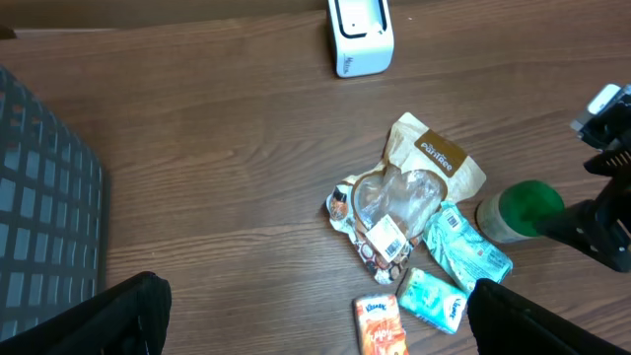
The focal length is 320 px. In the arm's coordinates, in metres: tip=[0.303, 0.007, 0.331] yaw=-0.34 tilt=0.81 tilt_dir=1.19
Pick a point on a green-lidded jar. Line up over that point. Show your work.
Green-lidded jar: pixel (509, 213)
Spot straight below the gripper: (304, 295)
Error right in the picture ≈ 0.242 m
Error up in the picture ≈ 0.094 m
Picture right, in the arm's axes = (cos(yaw), sin(yaw)) = (cos(-0.34), sin(-0.34)) = (0.943, -0.333)
Picture up, in the arm's axes = (-sin(yaw), cos(yaw)) = (0.333, 0.943)
Move = error right × picture right + error up × picture up = 0.242 × (0.943, -0.333) + 0.094 × (0.333, 0.943) = (0.260, 0.008) m
New position = tip + move = (0.303, 0.007) + (0.260, 0.008) = (0.563, 0.015) m
Distance to move = √(0.260² + 0.008²) = 0.260 m
Lined up to begin with (within 0.02 m)? 0.260 ≥ 0.02, so no
